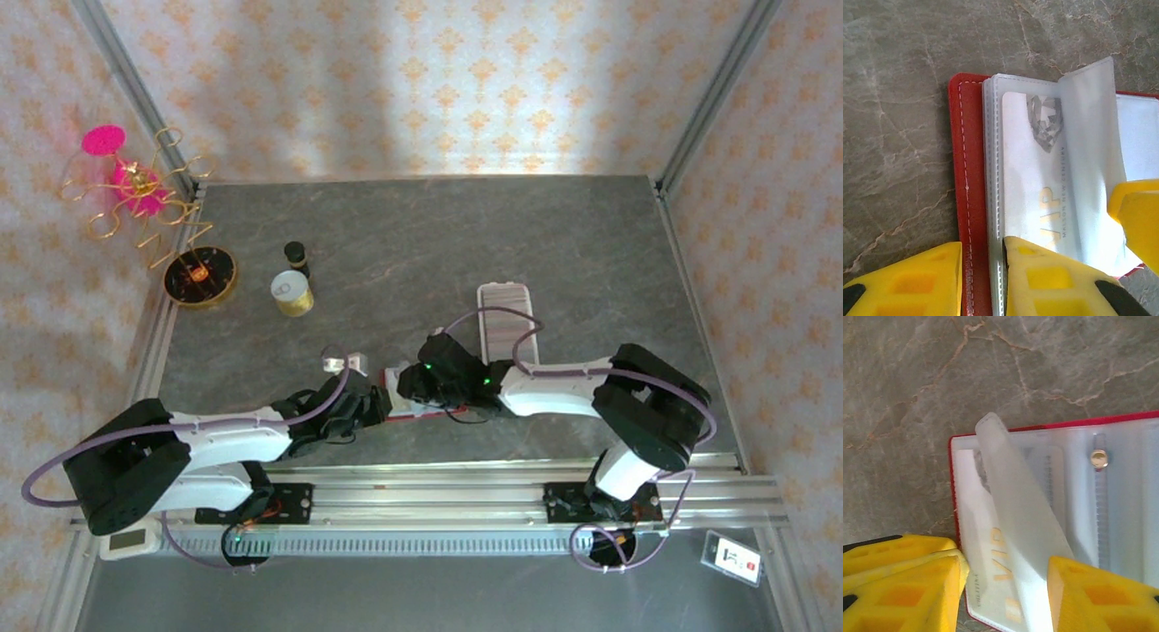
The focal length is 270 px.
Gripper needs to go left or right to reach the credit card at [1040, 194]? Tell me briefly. Right, as far as I can tell.
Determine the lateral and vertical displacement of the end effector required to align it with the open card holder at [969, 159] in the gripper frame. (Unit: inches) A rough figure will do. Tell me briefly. The move is 0 in left and 1 in up.
